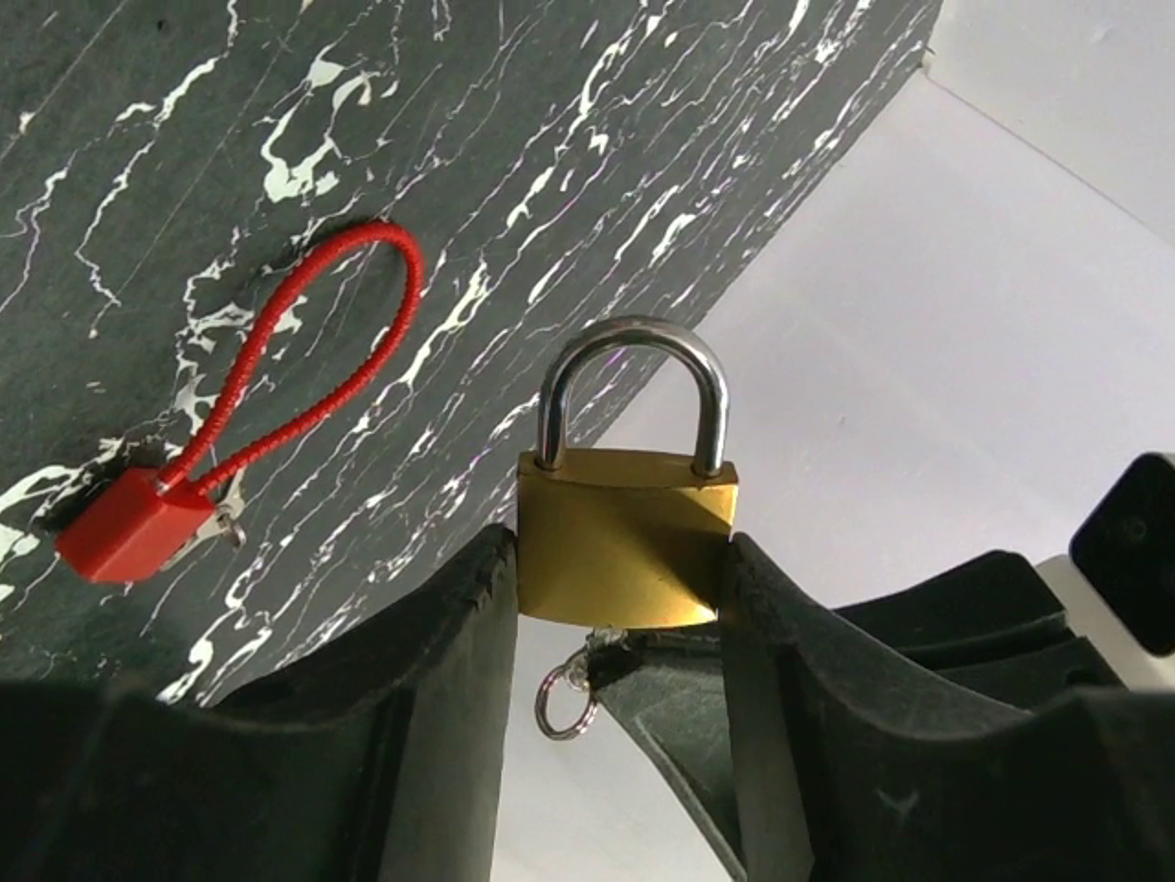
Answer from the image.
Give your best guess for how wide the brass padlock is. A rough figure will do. 4 cm
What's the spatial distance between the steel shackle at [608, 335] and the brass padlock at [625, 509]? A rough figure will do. 3 cm
